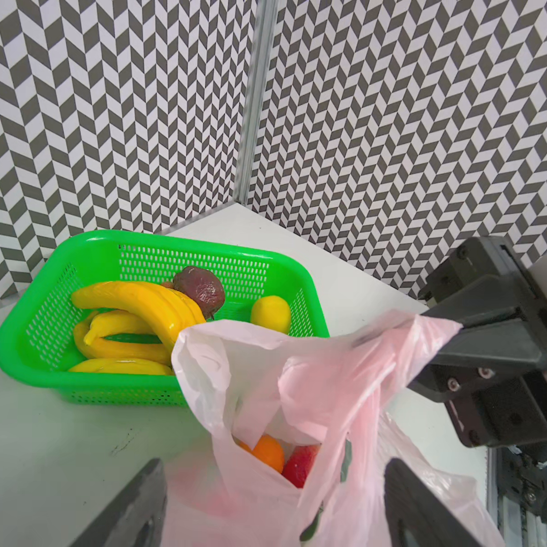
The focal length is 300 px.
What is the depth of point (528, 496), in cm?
40.7
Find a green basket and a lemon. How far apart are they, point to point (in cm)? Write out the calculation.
Green basket: pixel (106, 255), depth ~ 47.7 cm
Lemon: pixel (270, 310), depth ~ 48.4 cm
Gap across the image ~ 27.0 cm
Depth gap = 48.4 - 47.7 = 0.7 cm
Distance = sqrt(gap across the image**2 + depth gap**2) = sqrt(27.0**2 + 0.7**2) = 27.0 cm
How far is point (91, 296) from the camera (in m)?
0.397
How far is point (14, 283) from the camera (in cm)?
48.6
